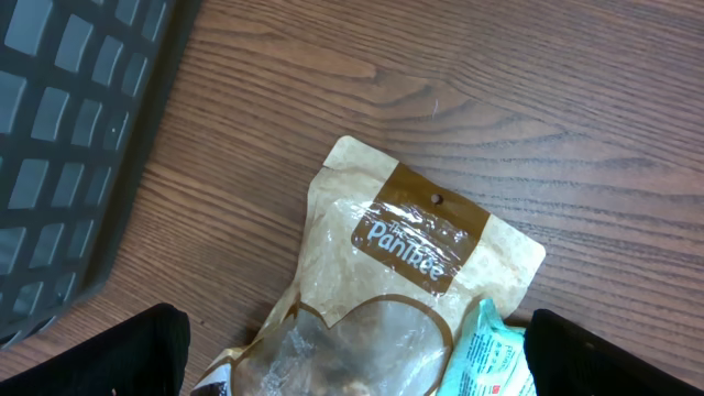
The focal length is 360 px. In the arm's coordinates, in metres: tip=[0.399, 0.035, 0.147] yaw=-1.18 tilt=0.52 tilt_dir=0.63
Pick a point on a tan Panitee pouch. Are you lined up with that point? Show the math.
Tan Panitee pouch: at (411, 254)
Spot straight below the gripper: (378, 262)
Gap right in the image ≈ 0.020 m
Gap up in the image ≈ 0.005 m
Image right, in the arm's axes = (cos(yaw), sin(yaw)) = (cos(-1.18), sin(-1.18)) = (0.381, -0.925)
Image up, in the arm's axes = (-sin(yaw), cos(yaw)) = (0.925, 0.381)
Move = gap right * image right + gap up * image up = 0.020 * (0.381, -0.925) + 0.005 * (0.925, 0.381) = (0.012, -0.017) m
Goal = tip + move = (0.399, 0.035) + (0.012, -0.017) = (0.411, 0.018) m
Distance to move = sqrt(0.012^2 + (-0.017)^2) = 0.021 m
Lined up (within 0.02 m)? 0.021 >= 0.02, so no
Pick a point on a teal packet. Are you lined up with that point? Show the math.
Teal packet: at (487, 370)
Spot straight below the gripper: (378, 262)
Gap right in the image ≈ 0.064 m
Gap up in the image ≈ -0.060 m
Image right, in the arm's axes = (cos(yaw), sin(yaw)) = (cos(-1.18), sin(-1.18)) = (0.381, -0.925)
Image up, in the arm's axes = (-sin(yaw), cos(yaw)) = (0.925, 0.381)
Move = gap right * image right + gap up * image up = 0.064 * (0.381, -0.925) + (-0.060) * (0.925, 0.381) = (-0.031, -0.082) m
Goal = tip + move = (0.399, 0.035) + (-0.031, -0.082) = (0.368, -0.047) m
Distance to move = sqrt((-0.031)^2 + (-0.082)^2) = 0.088 m
Lined up (within 0.02 m)? 0.088 >= 0.02, so no
